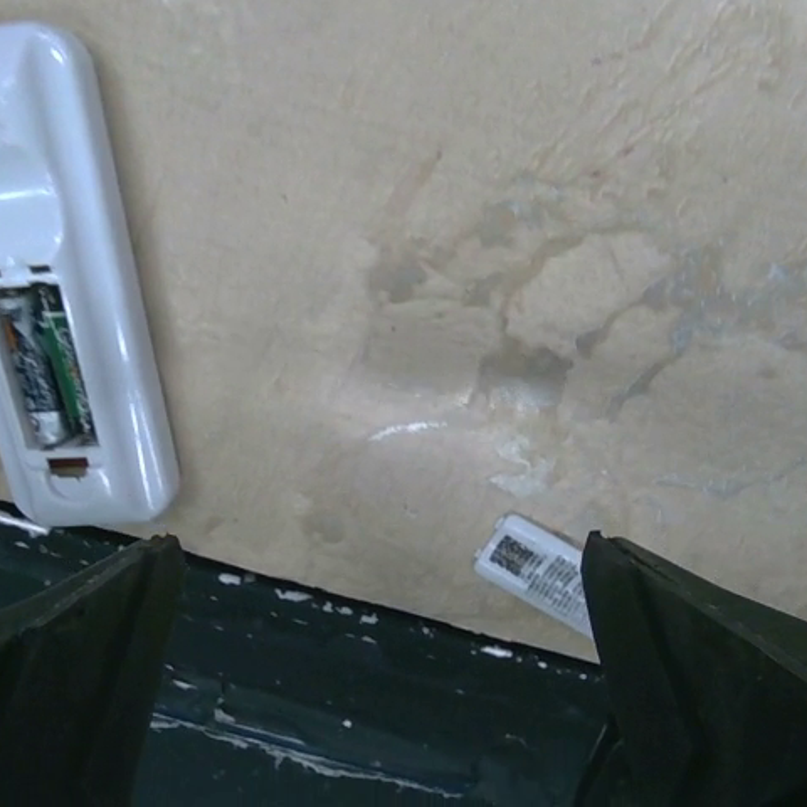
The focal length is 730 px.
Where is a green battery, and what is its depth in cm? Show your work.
Pixel: (59, 345)
Endpoints: (43, 285), (81, 435)
Apparent span = √((81 − 43)² + (435 − 285)²) = 155 px
True span ≈ 4.1 cm
Distance = focal length × true span / apparent span = 730 × 4.1 / 155 = 19.3 cm
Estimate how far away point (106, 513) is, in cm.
20.9
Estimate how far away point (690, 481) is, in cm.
21.3
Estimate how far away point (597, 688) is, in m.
0.240
